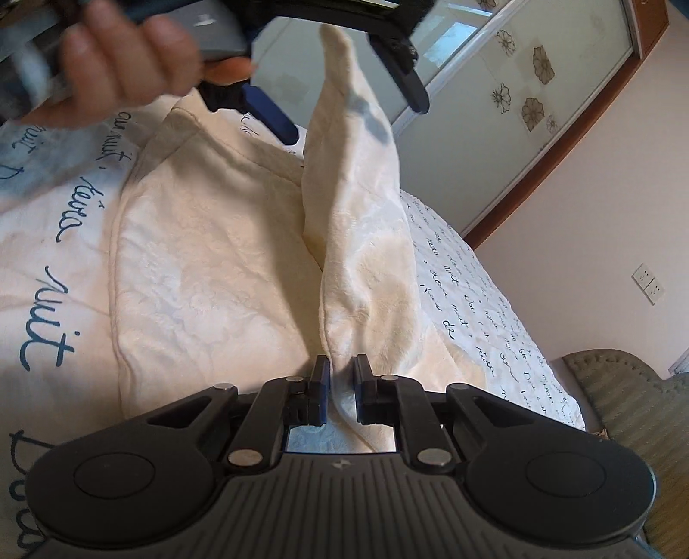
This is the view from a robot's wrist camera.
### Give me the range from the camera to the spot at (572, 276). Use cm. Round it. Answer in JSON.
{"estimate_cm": 126}

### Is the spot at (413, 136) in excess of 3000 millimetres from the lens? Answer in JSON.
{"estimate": false}

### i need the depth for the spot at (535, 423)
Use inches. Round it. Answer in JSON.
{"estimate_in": 3}

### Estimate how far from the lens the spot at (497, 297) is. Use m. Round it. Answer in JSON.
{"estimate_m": 0.67}

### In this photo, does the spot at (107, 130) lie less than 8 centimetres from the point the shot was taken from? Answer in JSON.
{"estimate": false}

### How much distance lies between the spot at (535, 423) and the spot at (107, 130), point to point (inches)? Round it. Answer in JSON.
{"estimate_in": 10}

